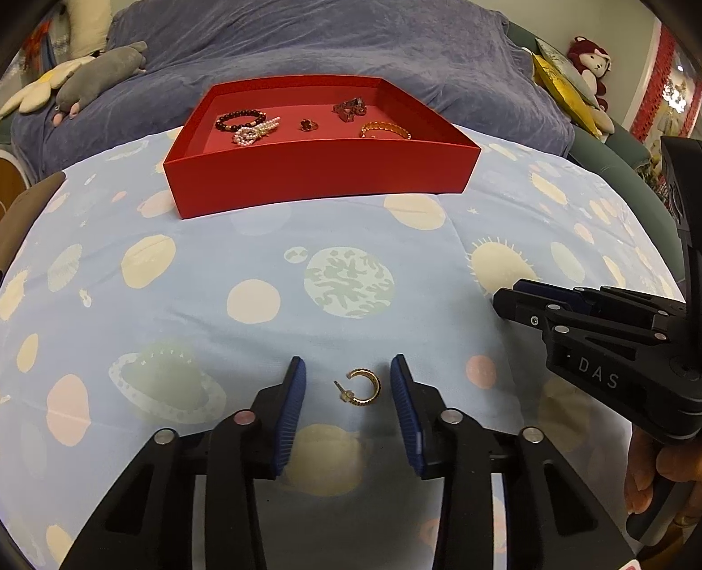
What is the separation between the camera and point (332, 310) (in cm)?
14.6

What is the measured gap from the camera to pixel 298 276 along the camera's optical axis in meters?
0.157

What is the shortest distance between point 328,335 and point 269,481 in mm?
77

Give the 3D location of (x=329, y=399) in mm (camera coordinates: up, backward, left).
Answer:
(-52, -118, 10)

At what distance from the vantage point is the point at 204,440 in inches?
2.67

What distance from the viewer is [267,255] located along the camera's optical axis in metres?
0.164

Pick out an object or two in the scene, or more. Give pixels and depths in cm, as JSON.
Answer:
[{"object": "planet-print sheet", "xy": [191, 318], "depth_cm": 13.2}, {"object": "red tray", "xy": [313, 174], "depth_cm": 18.2}]

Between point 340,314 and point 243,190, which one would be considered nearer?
point 340,314

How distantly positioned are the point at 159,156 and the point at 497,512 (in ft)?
1.352

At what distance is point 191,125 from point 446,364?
0.904ft

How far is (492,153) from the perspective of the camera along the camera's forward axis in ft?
1.036

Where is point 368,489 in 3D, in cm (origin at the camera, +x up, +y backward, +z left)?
(-8.7, -9.5, -0.7)

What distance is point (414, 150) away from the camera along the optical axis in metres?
0.185

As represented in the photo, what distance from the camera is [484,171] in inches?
10.65

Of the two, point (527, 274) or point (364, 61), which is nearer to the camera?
point (527, 274)

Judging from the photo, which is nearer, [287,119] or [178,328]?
[178,328]

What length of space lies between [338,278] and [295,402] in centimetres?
8.0

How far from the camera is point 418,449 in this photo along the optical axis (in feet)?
0.222
